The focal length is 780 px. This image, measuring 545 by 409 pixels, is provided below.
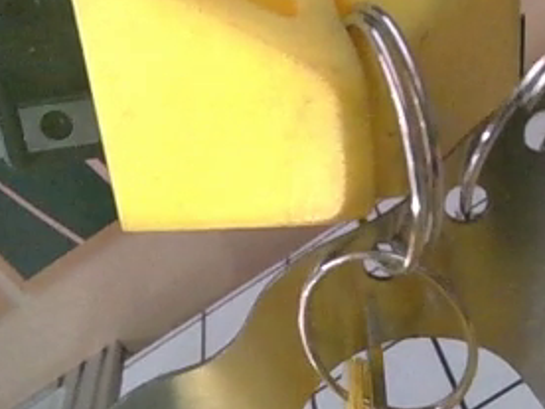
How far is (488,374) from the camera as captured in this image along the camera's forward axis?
480mm

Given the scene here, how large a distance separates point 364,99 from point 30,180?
29.42 inches

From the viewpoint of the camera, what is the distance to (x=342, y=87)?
65mm

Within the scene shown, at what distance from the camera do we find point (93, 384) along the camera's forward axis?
31.82 inches

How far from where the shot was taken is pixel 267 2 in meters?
0.074

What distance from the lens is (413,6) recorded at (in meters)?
0.069

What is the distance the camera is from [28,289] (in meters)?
0.825

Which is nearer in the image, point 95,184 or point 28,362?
point 95,184

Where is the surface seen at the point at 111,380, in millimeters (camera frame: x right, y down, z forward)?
(-157, 173, 791)

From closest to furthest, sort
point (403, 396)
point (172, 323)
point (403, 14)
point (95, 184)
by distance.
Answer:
point (403, 14), point (403, 396), point (95, 184), point (172, 323)

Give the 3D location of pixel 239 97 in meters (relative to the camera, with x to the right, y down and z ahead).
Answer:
(-0.003, -0.010, 0.072)

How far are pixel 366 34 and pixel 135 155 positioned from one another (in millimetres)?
30

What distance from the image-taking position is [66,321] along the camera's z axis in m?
0.842

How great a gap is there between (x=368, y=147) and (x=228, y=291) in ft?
2.567

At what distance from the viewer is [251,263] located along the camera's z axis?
83.0cm

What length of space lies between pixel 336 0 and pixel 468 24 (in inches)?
0.54

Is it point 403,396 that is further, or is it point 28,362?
point 28,362

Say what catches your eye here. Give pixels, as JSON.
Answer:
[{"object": "keyring", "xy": [411, 139]}, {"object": "small ring", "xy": [305, 311]}]
